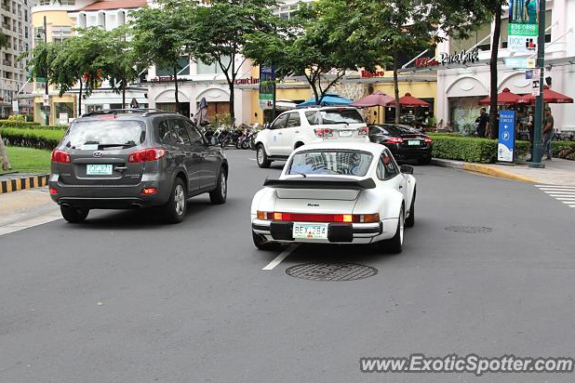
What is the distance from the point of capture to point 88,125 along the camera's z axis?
10.7m

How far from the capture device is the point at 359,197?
7961mm

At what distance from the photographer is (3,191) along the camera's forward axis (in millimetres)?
14844

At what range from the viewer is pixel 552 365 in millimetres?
4716

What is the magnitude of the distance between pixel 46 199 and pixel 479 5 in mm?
15285

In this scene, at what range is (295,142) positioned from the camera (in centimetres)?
2034

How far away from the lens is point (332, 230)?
7.77 m

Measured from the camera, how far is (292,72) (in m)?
34.2

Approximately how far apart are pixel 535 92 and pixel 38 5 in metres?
59.2

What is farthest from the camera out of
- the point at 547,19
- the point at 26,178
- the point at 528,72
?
the point at 547,19

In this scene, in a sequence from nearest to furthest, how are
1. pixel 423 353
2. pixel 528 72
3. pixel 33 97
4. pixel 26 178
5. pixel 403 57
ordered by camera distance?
pixel 423 353, pixel 26 178, pixel 528 72, pixel 403 57, pixel 33 97

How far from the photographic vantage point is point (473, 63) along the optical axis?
34.3 m

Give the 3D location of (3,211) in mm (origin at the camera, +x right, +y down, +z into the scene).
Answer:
(-5174, 364, 12453)

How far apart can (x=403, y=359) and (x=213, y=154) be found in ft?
27.7

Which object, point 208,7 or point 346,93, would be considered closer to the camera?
point 208,7

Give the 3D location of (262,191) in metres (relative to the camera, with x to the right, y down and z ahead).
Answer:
(-0.31, -0.01, 8.59)

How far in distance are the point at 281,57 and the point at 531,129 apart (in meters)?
12.0

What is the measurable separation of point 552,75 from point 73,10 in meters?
47.0

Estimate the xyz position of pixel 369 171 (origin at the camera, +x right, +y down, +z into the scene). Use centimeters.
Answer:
(102, -25, 850)

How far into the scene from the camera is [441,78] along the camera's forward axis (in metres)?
36.9

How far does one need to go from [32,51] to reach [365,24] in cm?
3113

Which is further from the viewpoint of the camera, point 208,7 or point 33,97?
point 33,97

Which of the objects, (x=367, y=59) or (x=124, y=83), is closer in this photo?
(x=367, y=59)
